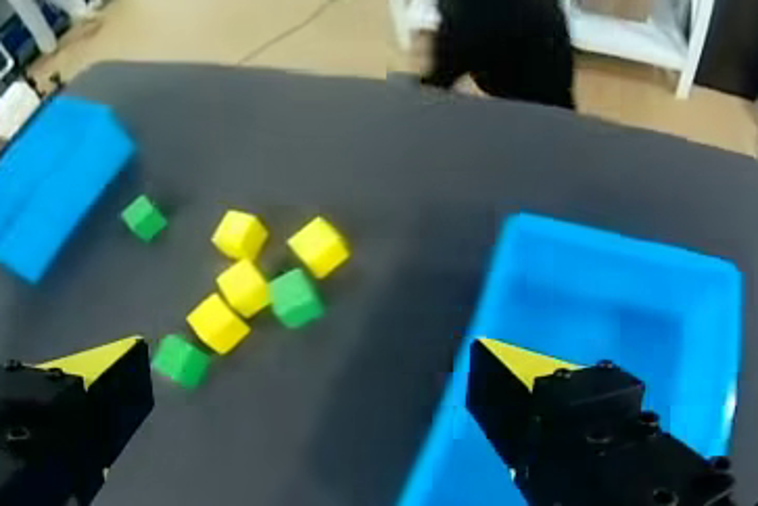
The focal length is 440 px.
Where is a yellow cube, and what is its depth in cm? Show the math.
Pixel: (318, 245)
Edges: (305, 226), (335, 267)
Apparent size = sqrt((335 - 305)^2 + (267 - 226)^2) = 51 px
Actual size ≈ 3.9 cm
Distance from the camera = focal length * actual size / apparent size = 440 * 3.9 / 51 = 33.6 cm
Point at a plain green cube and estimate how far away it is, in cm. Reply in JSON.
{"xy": [147, 220], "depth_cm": 41.4}
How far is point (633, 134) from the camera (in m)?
0.344
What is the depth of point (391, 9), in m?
1.876
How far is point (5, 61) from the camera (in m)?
2.742
